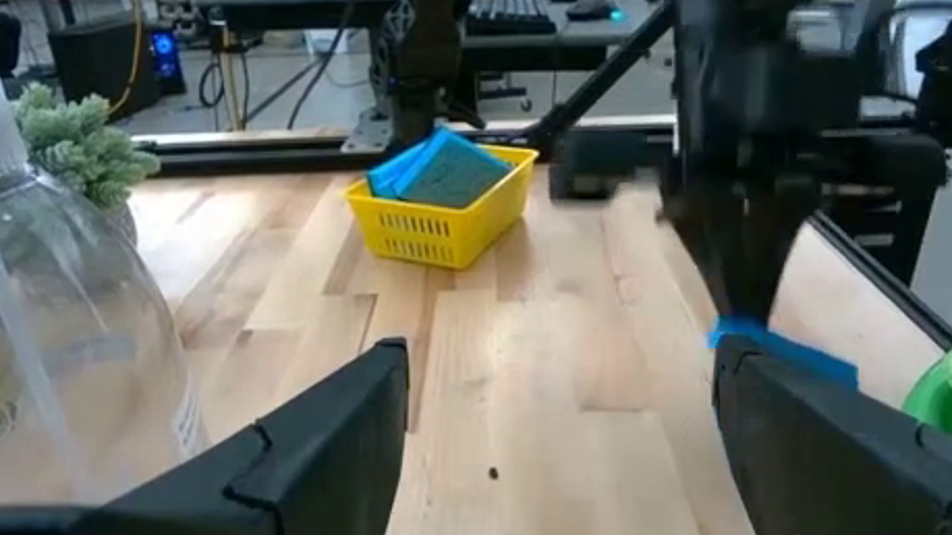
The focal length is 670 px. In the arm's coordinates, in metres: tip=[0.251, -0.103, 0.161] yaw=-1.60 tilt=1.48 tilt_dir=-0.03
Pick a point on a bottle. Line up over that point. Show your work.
Bottle: at (15, 399)
Spot straight below the gripper: below the image
Gap right in the image ~ -0.132 m
Gap up in the image ~ 0.041 m
Image right, in the arm's axes = (cos(yaw), sin(yaw)) = (cos(-1.60), sin(-1.60)) = (-0.029, -1.000)
Image up, in the arm's axes = (-sin(yaw), cos(yaw)) = (1.000, -0.029)
Move = gap right * image right + gap up * image up = -0.132 * (-0.029, -1.000) + 0.041 * (1.000, -0.029) = (0.045, 0.131) m
Goal = tip + move = (0.251, -0.103) + (0.045, 0.131) = (0.296, 0.028) m
Length of the move = sqrt(0.045**2 + 0.131**2) = 0.139 m
Lined up before the move (within 0.02 m)? 0.139 >= 0.02, so no
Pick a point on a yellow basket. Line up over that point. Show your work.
Yellow basket: at (440, 237)
Spot straight below the gripper: below the image
Gap right in the image ~ -0.062 m
Gap up in the image ~ 0.387 m
Image right, in the arm's axes = (cos(yaw), sin(yaw)) = (cos(-1.60), sin(-1.60)) = (-0.029, -1.000)
Image up, in the arm's axes = (-sin(yaw), cos(yaw)) = (1.000, -0.029)
Move = gap right * image right + gap up * image up = -0.062 * (-0.029, -1.000) + 0.387 * (1.000, -0.029) = (0.389, 0.051) m
Goal = tip + move = (0.251, -0.103) + (0.389, 0.051) = (0.640, -0.052) m
Length of the move = sqrt(0.389**2 + 0.051**2) = 0.392 m
Lined up before the move (within 0.02 m)? 0.392 >= 0.02, so no
